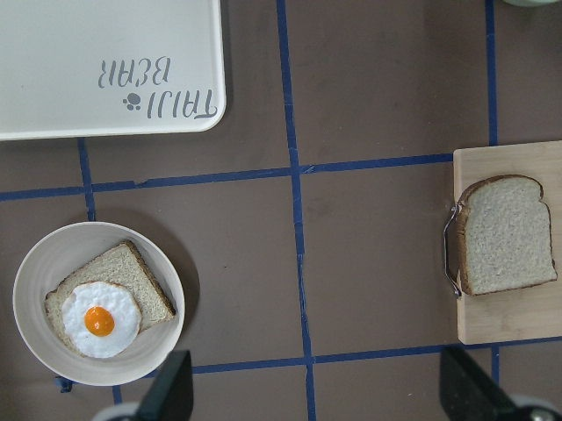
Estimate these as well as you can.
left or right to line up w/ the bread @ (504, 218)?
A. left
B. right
B. right

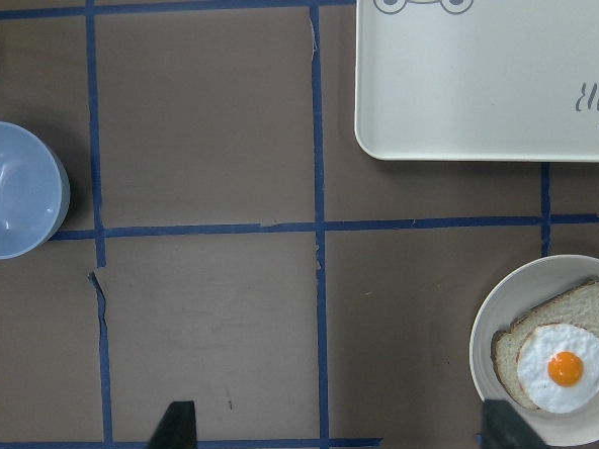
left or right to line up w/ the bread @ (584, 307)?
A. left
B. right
B. right

